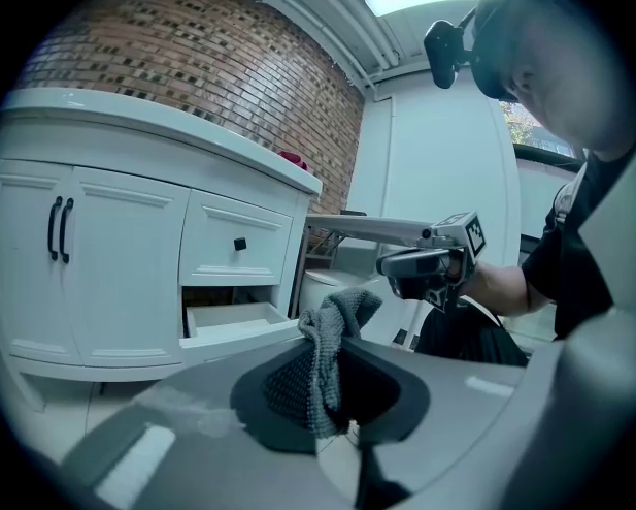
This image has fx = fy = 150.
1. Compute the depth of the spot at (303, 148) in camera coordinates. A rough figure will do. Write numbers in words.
One hundred one centimetres.
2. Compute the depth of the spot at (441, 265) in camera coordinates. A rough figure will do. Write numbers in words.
Nineteen centimetres.
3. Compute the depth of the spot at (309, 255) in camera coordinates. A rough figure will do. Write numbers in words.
One hundred seven centimetres.
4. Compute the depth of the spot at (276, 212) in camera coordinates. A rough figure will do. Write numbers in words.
Forty-six centimetres.
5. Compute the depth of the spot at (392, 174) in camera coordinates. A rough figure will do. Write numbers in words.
One hundred twenty-three centimetres.
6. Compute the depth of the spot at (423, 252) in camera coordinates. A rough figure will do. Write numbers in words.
Twenty centimetres.
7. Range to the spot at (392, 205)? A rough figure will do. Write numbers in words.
One hundred twenty-one centimetres.
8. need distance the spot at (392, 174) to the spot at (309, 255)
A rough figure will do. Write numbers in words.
One hundred three centimetres.
